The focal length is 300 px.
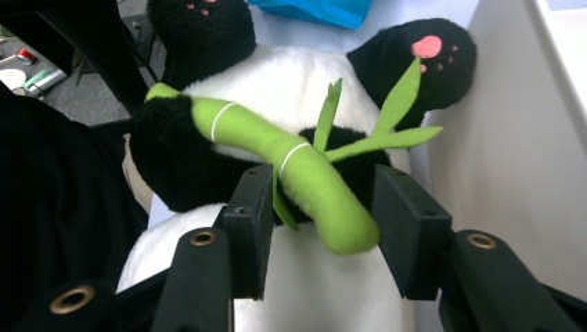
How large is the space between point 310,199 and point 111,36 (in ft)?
1.432

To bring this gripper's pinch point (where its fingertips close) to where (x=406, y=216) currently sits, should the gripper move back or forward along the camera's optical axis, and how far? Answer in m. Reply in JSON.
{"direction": "back", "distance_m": 0.040}

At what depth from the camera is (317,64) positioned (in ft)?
0.485

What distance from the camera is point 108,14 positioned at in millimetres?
373

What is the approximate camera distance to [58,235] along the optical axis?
0.300 metres

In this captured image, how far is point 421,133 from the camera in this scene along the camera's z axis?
0.107 metres

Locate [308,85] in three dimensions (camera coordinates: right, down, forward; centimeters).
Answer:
(0.7, -3.7, 13.9)

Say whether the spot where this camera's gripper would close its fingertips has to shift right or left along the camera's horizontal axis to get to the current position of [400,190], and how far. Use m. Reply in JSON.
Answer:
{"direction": "right", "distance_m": 0.019}

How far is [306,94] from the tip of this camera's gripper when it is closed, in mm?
46

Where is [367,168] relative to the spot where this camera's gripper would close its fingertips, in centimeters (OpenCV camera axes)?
(2.1, -0.6, 0.8)

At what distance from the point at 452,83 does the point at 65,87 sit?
1536mm

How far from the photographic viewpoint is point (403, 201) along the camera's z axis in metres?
0.075

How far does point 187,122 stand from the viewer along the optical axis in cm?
12.7

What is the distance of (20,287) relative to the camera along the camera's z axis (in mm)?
274

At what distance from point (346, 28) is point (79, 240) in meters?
0.344

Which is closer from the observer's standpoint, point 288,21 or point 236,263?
point 236,263

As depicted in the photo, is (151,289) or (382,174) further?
(382,174)

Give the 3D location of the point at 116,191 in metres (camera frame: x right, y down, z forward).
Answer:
(-0.204, 0.030, 0.346)

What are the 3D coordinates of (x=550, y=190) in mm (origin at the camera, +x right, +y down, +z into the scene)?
(81, 8, 95)

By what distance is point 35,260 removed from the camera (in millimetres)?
284

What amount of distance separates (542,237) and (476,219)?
0.041 meters

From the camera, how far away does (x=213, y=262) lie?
6.0 centimetres

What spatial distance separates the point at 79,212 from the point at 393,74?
0.337 metres

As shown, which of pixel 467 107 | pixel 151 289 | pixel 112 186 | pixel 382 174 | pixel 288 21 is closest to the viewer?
pixel 151 289

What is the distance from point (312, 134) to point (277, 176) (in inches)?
1.42

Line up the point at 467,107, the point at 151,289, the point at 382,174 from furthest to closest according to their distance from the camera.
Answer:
1. the point at 467,107
2. the point at 382,174
3. the point at 151,289

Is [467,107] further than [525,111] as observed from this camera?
Yes
